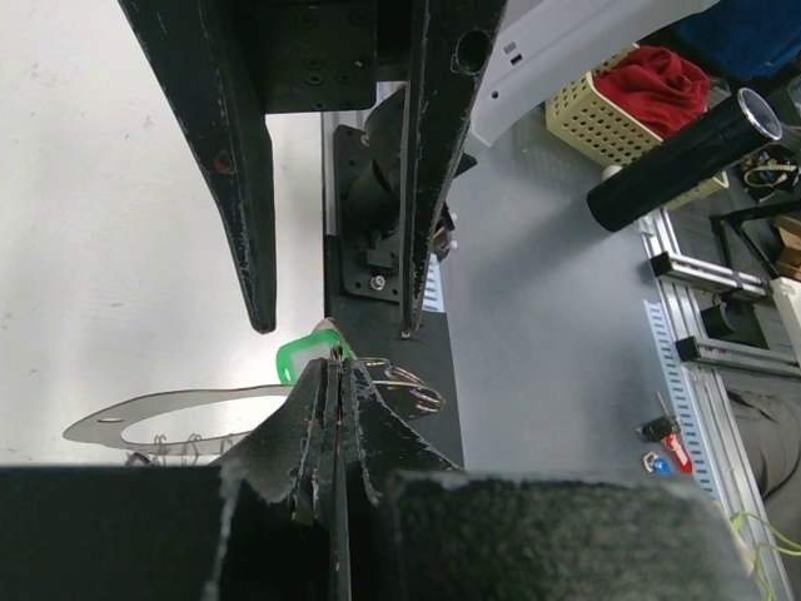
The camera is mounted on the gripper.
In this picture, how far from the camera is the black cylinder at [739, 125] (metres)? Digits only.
0.584
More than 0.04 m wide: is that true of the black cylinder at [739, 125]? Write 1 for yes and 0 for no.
1
